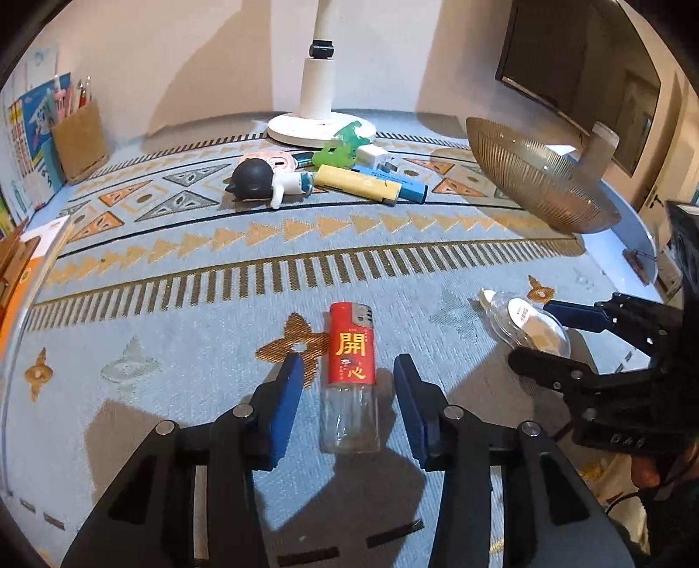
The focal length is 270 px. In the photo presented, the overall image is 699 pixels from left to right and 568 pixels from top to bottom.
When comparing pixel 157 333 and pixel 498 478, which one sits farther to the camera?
pixel 157 333

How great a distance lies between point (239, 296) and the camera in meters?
0.15

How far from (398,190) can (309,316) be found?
0.478 feet

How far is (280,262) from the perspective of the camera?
6.72 inches

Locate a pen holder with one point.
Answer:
(81, 140)

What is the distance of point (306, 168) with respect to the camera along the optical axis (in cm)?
26.1

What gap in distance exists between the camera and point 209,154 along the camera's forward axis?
276 mm

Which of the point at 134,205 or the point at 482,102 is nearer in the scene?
the point at 134,205

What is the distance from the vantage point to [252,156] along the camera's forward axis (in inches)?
8.80

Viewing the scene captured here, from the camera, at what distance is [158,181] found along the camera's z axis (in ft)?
0.75

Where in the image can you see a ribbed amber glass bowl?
(537, 179)

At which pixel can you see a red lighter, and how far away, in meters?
[351, 359], 0.122 meters

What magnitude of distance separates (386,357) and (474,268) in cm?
10.9

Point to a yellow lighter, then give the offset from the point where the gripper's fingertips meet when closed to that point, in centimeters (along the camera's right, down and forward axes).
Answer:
(356, 183), offset (0.9, -13.1, 9.5)

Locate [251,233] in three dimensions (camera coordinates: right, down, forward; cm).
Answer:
(-7.0, -4.3, 18.6)

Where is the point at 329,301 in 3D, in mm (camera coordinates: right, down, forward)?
(-10, 5, 156)

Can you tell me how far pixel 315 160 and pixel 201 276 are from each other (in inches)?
6.65

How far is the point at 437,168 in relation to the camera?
12.27 inches

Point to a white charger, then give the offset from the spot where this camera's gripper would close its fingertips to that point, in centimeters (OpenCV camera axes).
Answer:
(375, 157), offset (3.0, -17.0, 11.5)

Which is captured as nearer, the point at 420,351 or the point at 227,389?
the point at 227,389

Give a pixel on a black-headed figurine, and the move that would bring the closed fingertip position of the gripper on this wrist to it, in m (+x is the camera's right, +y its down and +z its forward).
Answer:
[262,181], offset (-0.064, -0.119, 0.055)

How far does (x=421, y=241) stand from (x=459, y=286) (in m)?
0.05

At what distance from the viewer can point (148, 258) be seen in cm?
15.9
